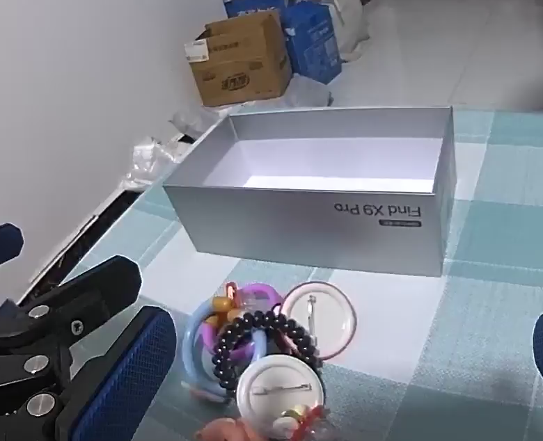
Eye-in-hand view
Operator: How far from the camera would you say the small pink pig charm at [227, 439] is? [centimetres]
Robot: The camera is 18.3 centimetres from the small pink pig charm at [227, 439].
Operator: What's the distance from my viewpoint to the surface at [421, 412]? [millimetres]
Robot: Estimated at 181 millimetres.
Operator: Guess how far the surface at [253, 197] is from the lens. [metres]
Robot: Close to 0.258 metres.
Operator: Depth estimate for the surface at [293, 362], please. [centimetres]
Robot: Somewhere near 20.1 centimetres.
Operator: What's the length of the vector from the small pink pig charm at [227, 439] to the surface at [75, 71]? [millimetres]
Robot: 1069 millimetres
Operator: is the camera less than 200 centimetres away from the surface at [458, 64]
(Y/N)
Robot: Y
